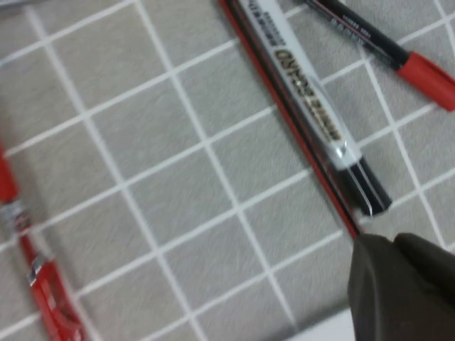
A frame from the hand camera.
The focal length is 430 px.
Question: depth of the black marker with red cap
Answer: Roughly 0.228 m from the viewpoint.

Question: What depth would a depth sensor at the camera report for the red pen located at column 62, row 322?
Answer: Its depth is about 0.214 m.

